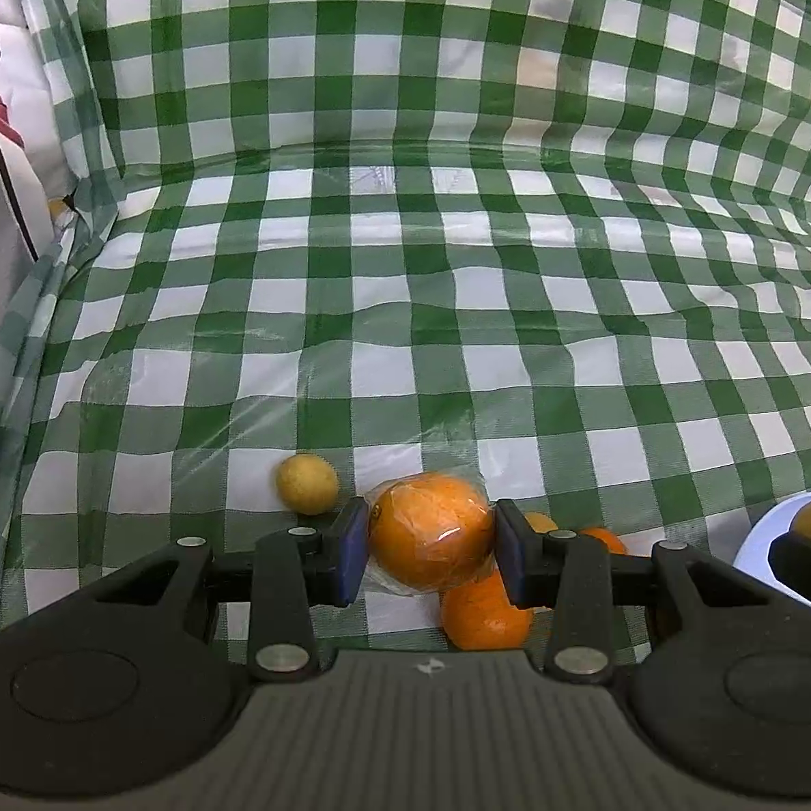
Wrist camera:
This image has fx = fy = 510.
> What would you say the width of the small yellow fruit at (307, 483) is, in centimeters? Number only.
2.9
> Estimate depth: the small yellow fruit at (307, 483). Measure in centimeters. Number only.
20.8
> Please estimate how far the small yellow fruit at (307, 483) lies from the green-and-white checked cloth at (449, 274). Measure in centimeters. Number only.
16.1
